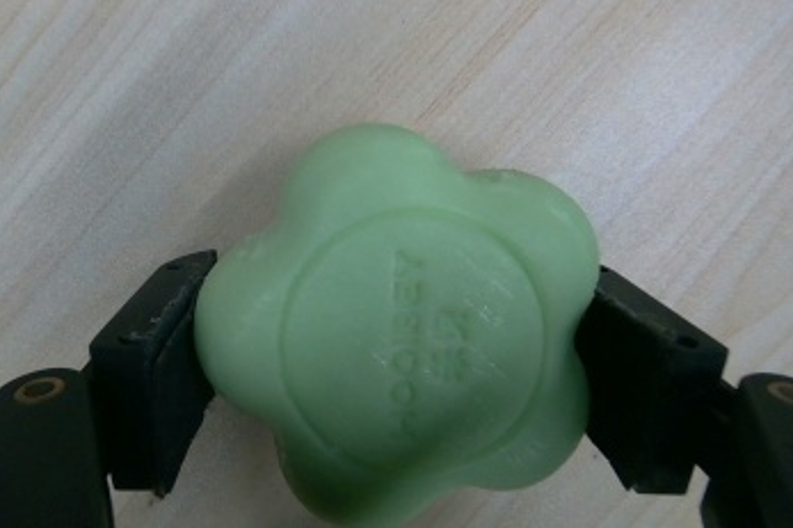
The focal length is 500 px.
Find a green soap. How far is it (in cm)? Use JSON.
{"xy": [387, 316], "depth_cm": 6.8}
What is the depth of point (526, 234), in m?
0.069
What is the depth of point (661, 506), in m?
0.103
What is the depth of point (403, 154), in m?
0.069
